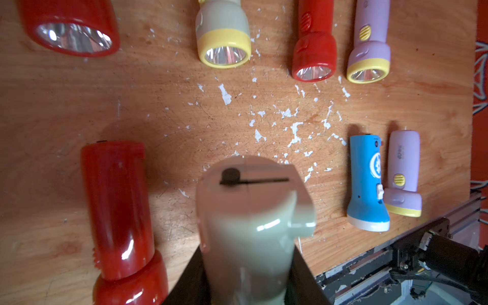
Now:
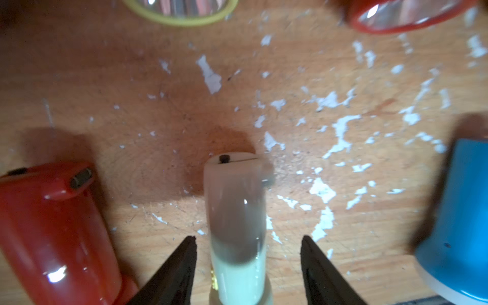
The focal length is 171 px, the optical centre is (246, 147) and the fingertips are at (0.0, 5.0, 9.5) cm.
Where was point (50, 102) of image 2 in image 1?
[122, 102]
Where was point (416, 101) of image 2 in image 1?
[327, 116]
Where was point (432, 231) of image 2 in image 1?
[351, 194]
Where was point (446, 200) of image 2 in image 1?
[352, 171]
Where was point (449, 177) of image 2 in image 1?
[351, 159]
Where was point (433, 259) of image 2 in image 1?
[355, 207]
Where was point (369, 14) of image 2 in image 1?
[300, 73]
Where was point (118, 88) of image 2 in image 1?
[170, 97]
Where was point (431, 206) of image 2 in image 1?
[348, 179]
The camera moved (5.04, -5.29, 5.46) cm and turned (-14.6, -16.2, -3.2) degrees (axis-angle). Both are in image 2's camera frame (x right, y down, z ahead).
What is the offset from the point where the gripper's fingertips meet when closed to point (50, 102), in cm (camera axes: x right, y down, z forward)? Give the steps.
Match in image 1: (122, 102)
Lens distortion: small
Without the rotation = (122, 102) rotated by (14.6, 16.2, 3.2) degrees = (180, 56)
Parallax in x = 180 - 50 = 130 px
Pixels from centre = 180 - 246 = -66 px
Depth = (focal length · move right - pixels from centre · move ahead) / parallax = (171 · 5.04 - (-66) · 5.46) / 130 = (861.84 - (-360.36)) / 130 = 1222.2 / 130 = 9.4 cm
Right of the camera ≈ -10.8 cm
Down from the camera ≈ -2.3 cm
Offset = (right, down, depth) - fingertips = (-10.8, -2.3, 9.4) - (0.0, 5.0, 9.5) = (-10.8, -7.3, -0.1) cm
Is that point where the fingertips would close? no
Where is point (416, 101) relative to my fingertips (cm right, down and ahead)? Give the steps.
Match in image 1: (327, 116)
Lens distortion: small
Without the rotation = (327, 116) rotated by (14.6, 16.2, 3.2) degrees = (414, 62)
Parallax in y = 62 - 101 = -39 px
Pixels from centre = 62 - 147 = -85 px
Depth = (focal length · move down - pixels from centre · move ahead) / parallax = (171 · (-5.29) - (-85) · 5.46) / (-39) = (-904.59 - (-464.1)) / (-39) = -440.49 / (-39) = 11.3 cm
Right of the camera ≈ 11.3 cm
Down from the camera ≈ -2.8 cm
Offset = (right, down, depth) - fingertips = (11.3, -2.8, 11.3) - (0.0, 5.0, 9.5) = (11.3, -7.8, 1.8) cm
Is that point where the fingertips would close? no
